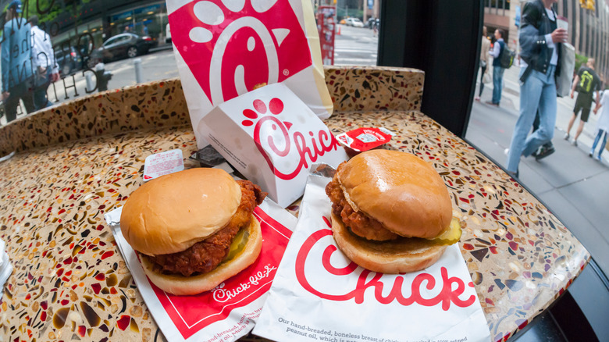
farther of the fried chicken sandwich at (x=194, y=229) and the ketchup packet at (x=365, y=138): the ketchup packet
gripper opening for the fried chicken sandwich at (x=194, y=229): 0.10 meters
